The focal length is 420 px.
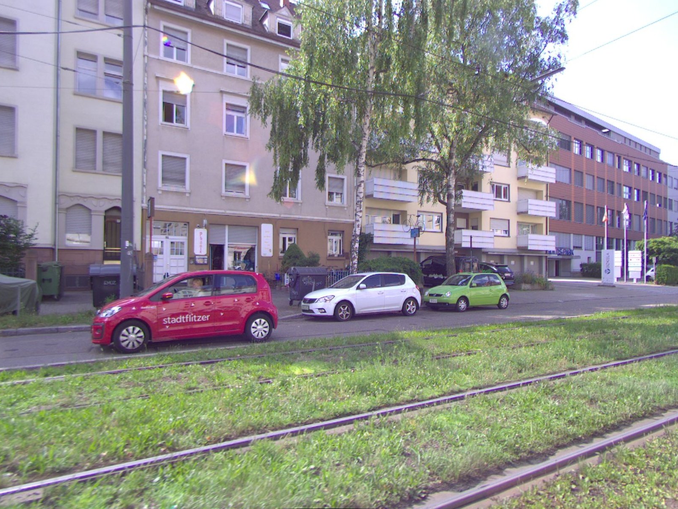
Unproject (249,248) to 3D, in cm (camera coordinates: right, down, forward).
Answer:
(-536, -32, 2491)

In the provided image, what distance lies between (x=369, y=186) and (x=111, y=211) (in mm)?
14916

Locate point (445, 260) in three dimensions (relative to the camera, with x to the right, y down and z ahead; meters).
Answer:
(4.82, 0.24, 19.00)

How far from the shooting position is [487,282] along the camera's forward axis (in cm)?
1659

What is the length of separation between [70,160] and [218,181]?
681 centimetres

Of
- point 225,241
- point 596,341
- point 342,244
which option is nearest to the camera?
point 596,341

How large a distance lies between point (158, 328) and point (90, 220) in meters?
14.7

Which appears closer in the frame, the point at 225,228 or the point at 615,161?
the point at 225,228

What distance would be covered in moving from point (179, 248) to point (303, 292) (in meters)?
13.2

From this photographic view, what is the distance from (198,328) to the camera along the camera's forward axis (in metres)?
8.01

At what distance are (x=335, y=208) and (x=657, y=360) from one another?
21.2m

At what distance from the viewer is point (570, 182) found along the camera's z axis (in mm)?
57625

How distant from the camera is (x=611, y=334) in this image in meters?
8.69

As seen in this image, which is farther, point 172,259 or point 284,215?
point 284,215

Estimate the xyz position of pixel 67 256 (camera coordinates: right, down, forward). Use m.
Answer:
(-12.49, 0.09, 18.96)

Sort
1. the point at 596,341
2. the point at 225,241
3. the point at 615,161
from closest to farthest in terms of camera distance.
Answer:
the point at 596,341
the point at 225,241
the point at 615,161

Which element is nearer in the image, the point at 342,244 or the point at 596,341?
the point at 596,341

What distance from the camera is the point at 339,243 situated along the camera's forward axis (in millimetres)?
26900

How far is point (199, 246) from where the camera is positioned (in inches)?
867

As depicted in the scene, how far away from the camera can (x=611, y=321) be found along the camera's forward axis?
35.9 feet

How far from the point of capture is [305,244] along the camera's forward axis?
998 inches

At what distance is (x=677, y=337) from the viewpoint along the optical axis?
27.6ft

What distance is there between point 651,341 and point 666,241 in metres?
38.8
